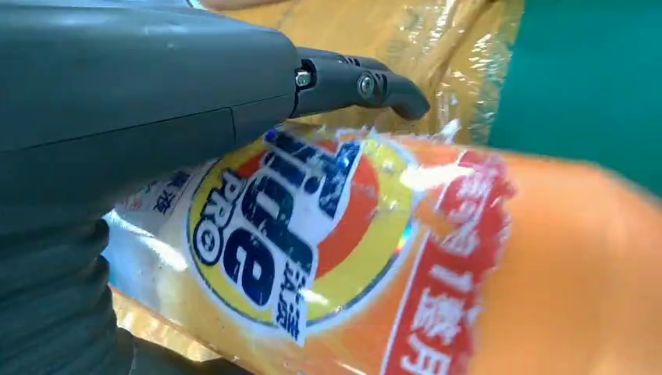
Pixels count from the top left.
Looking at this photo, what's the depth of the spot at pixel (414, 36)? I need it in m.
0.192 meters.
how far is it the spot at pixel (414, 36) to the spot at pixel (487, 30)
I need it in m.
0.039 meters.
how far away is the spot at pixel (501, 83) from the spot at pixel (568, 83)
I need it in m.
0.027 meters.
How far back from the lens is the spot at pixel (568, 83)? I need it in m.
0.148 meters.
